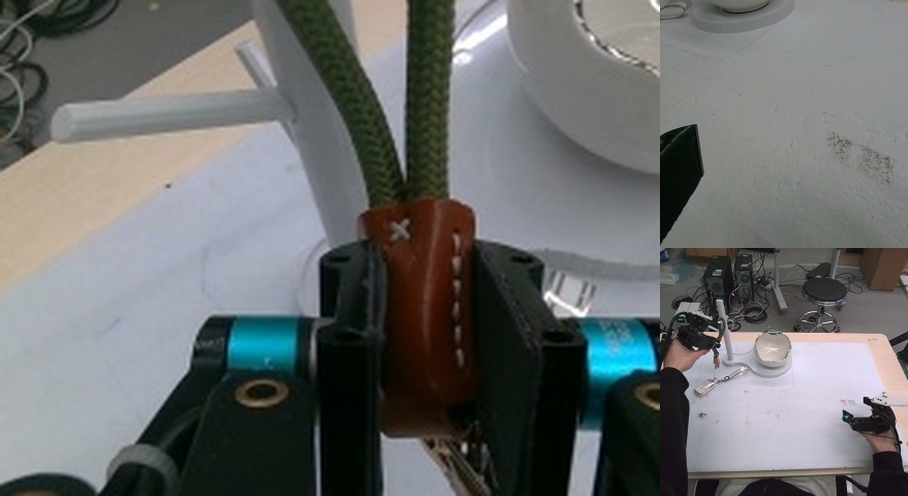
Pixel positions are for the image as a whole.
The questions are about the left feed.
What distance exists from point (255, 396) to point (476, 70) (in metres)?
0.257

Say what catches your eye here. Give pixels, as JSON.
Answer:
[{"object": "white peg stand", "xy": [312, 79]}]

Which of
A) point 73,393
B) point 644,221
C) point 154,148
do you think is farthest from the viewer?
point 154,148

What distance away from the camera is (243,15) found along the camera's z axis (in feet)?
4.133

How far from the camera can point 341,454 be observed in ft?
0.260

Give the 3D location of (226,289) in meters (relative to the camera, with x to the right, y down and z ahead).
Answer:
(-0.045, 0.019, 0.280)

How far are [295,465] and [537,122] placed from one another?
24.9 cm

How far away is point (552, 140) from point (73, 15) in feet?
4.227

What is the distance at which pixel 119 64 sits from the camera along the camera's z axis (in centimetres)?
124.8

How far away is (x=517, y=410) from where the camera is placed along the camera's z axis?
79mm

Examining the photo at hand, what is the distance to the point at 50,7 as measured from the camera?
1.335 metres

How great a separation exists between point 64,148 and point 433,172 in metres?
0.299

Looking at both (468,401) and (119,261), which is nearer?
(468,401)

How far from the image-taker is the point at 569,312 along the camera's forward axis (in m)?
0.249

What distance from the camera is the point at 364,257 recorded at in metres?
0.098

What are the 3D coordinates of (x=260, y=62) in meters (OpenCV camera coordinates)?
(-0.020, -0.056, 0.191)

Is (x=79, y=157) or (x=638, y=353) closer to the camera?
(x=638, y=353)

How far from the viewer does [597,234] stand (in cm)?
25.0
